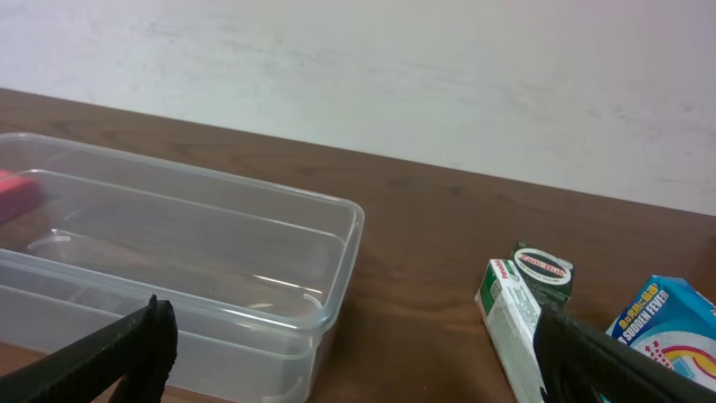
Compared with the jaws, the white-green box near 515,325 is off to the right.
The side-to-side move that centers the gripper on the blue box near 660,319 is 20.7 centimetres to the right.
Measured sideways from the fingers, the position of the small dark green box near 544,270 is 19.0 centimetres to the right.
